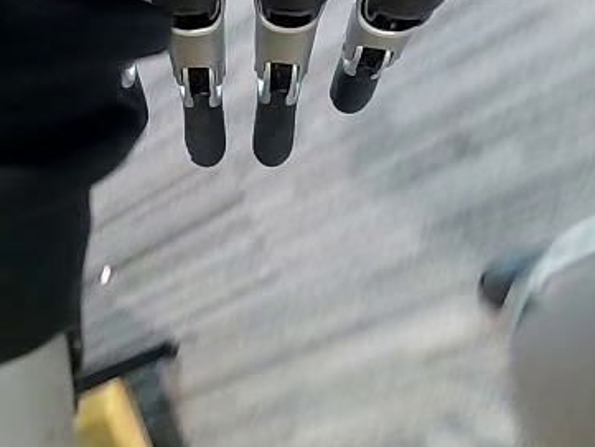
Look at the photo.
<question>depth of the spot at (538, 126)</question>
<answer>52.1 centimeters</answer>
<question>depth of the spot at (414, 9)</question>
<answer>9.1 centimeters</answer>
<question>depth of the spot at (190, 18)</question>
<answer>9.7 centimeters</answer>
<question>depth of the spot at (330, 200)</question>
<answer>59.8 centimeters</answer>
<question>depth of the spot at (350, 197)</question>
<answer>59.0 centimeters</answer>
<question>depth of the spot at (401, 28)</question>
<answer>11.0 centimeters</answer>
